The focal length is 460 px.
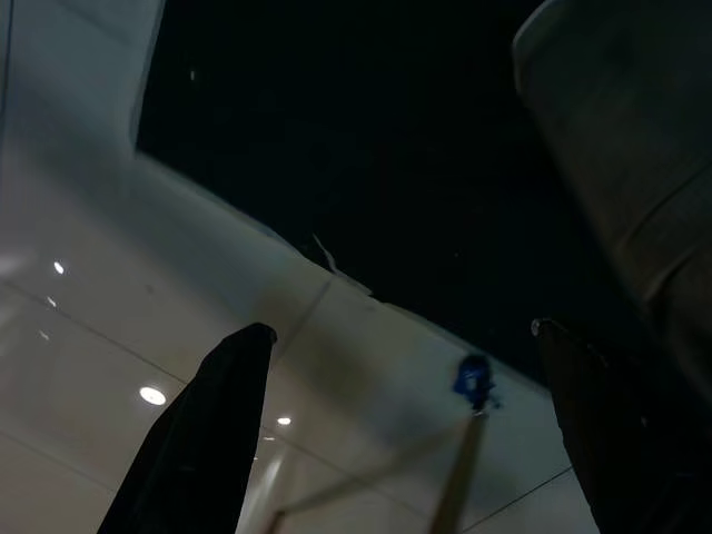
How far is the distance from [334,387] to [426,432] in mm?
200

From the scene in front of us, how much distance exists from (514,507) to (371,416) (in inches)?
14.01

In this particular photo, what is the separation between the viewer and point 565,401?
0.294 ft

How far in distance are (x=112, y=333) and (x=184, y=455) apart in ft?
3.306

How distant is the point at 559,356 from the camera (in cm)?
9.7

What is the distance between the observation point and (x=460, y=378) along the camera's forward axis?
0.805 m

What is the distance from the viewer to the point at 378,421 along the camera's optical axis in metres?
0.891

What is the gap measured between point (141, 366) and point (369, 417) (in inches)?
19.63

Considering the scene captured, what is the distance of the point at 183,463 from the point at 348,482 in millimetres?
1020

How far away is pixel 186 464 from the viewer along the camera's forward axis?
2.62 inches

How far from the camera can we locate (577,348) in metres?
0.093

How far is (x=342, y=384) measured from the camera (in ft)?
2.861

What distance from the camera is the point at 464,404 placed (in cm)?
83.3

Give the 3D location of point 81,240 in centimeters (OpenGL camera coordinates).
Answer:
(-53.5, 4.7, -86.4)

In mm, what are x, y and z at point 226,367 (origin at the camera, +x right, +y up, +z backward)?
(-25, -19, -84)

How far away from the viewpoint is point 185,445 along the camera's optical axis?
0.225 ft

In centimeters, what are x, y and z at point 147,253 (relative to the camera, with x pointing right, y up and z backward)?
(-39.7, 2.3, -84.1)
